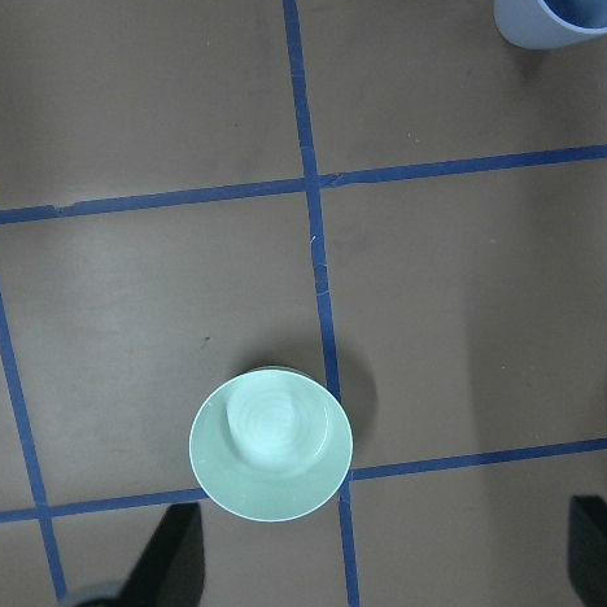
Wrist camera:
How far does the TCP still need to travel forward to reach the level of the mint-green bowl at 271,441?
1. 50.6 cm
2. 31.4 cm
2

Compute the lateral displacement of the mint-green bowl at 271,441 from the center of the fingertips.
1. right 6.6 cm
2. left 6.6 cm
2

